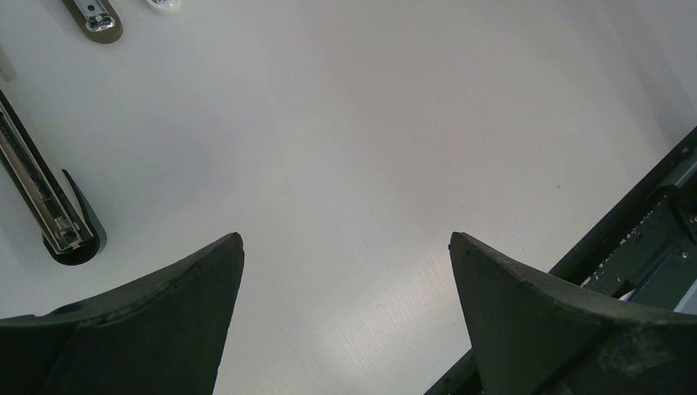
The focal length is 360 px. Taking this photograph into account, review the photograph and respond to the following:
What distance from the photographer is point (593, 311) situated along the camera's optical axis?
67mm

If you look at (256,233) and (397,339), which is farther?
(397,339)

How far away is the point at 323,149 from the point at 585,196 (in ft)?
1.104

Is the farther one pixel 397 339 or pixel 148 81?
pixel 397 339

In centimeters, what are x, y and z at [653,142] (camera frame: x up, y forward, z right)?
(8.2, 49.6, 42.8)

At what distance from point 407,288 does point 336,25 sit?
0.261m

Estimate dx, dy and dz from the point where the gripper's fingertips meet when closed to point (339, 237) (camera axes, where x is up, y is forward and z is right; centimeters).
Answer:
(-1.5, 16.7, -0.9)

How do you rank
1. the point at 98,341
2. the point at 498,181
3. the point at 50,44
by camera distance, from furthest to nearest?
the point at 498,181
the point at 50,44
the point at 98,341

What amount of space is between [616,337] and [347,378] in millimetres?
282

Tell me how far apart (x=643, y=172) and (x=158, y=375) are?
23.75 inches

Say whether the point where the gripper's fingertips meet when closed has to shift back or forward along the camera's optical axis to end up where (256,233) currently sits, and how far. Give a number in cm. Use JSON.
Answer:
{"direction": "forward", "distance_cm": 14.2}

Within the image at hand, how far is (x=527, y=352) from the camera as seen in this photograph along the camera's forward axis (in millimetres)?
86

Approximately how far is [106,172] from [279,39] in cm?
18.0

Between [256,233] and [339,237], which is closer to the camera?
[256,233]

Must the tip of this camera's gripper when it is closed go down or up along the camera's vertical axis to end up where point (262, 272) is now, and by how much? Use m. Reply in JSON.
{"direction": "down", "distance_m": 0.041}

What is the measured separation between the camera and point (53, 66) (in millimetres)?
255

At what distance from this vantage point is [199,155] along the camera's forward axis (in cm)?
28.3

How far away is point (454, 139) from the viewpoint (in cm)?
37.4

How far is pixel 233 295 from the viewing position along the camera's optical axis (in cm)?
13.7

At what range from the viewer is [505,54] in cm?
41.5

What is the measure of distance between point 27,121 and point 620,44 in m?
0.676

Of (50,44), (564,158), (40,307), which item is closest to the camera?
(40,307)

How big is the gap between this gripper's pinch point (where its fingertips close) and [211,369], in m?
0.067

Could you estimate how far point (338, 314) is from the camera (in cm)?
30.7

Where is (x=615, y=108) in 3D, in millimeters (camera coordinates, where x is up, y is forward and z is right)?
(125, 475, 357)

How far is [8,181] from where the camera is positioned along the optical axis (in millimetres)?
238

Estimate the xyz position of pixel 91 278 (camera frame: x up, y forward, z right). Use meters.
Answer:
(-0.055, 0.248, -0.183)
